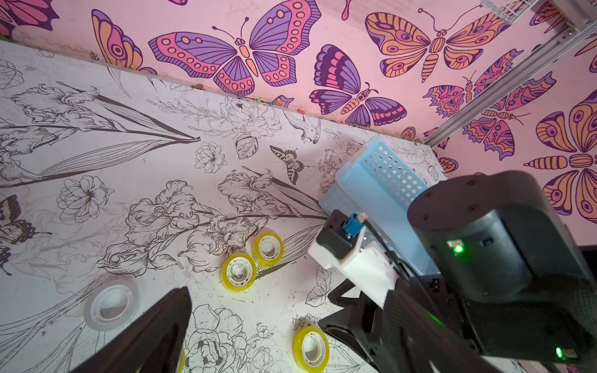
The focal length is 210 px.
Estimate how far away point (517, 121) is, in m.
0.568
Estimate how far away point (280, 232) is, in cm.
35.9
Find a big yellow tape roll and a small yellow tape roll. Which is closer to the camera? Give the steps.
Big yellow tape roll: at (268, 246), depth: about 34.1 cm
Small yellow tape roll: at (309, 342), depth: about 29.3 cm
Depths: 29.3 < 34.1
Closer: small yellow tape roll
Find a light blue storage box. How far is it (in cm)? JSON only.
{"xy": [378, 185], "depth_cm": 49.3}
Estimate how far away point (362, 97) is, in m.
0.575
